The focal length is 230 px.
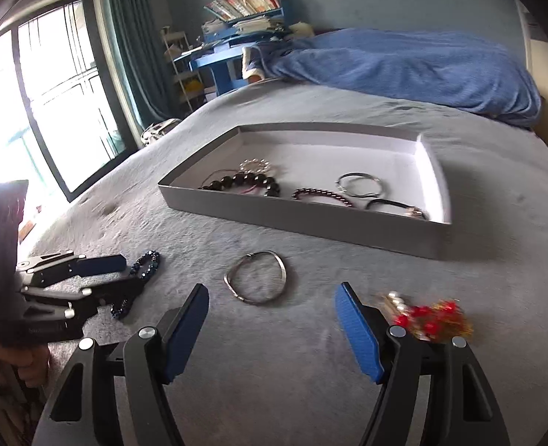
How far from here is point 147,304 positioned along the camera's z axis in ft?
0.518

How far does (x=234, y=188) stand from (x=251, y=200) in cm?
8.6

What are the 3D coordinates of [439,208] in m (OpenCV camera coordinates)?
(0.138, -0.013, 0.152)

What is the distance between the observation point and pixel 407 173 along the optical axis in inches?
9.16

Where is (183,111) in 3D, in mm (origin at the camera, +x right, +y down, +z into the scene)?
(-878, -1102, 1900)

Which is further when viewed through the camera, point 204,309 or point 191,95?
point 191,95

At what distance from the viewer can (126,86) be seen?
4.474 ft

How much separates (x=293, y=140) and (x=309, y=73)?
0.737m

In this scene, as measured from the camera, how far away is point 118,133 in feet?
5.310

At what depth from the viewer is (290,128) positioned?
12.83 inches

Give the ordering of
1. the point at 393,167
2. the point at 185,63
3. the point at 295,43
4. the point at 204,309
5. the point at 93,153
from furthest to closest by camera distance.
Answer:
the point at 185,63
the point at 93,153
the point at 295,43
the point at 393,167
the point at 204,309

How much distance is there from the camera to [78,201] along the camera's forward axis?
0.332m

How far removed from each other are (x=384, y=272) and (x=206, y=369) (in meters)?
0.138

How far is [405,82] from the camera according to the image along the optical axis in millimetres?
633

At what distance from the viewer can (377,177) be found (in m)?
0.236

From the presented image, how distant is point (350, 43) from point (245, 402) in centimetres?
130.4

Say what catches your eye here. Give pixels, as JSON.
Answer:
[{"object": "window", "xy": [52, 111]}]

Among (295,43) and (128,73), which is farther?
(128,73)
